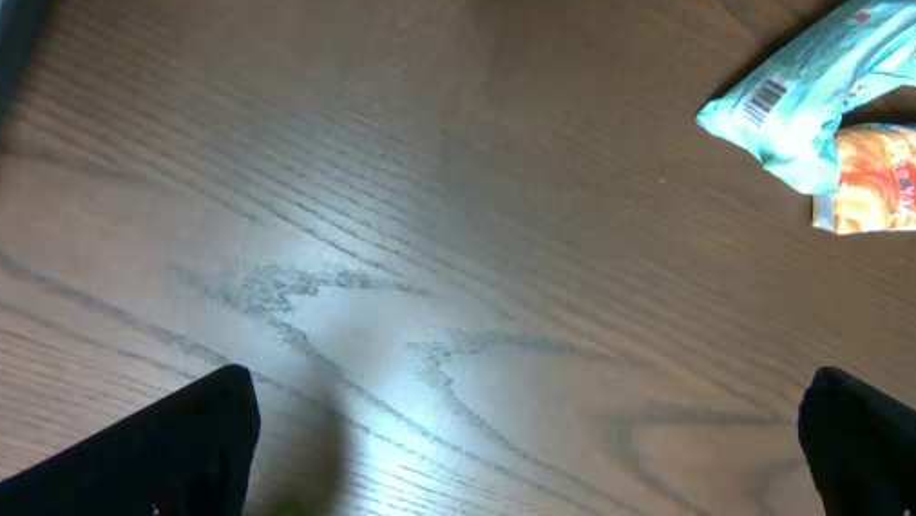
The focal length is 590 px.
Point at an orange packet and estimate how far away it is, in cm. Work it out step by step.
Pixel: (907, 172)
Edges: (891, 125), (895, 230)
Size in pixels = √((895 - 891)² + (230 - 125)²) = 105 px
Real size ≈ 5.3 cm
Depth = focal length × real size / size in pixels = 590 × 5.3 / 105 = 29.8 cm
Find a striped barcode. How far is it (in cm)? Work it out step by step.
Pixel: (770, 91)
Edges: (749, 118), (776, 82)
Size in pixels = √((776 - 749)² + (118 - 82)²) = 45 px
Real size ≈ 2.1 cm
Depth = focal length × real size / size in pixels = 590 × 2.1 / 45 = 27.5 cm
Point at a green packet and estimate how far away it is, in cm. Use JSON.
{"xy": [882, 46], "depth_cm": 26.1}
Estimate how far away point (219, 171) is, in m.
0.279
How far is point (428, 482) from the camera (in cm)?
32.0
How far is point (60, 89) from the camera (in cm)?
26.4
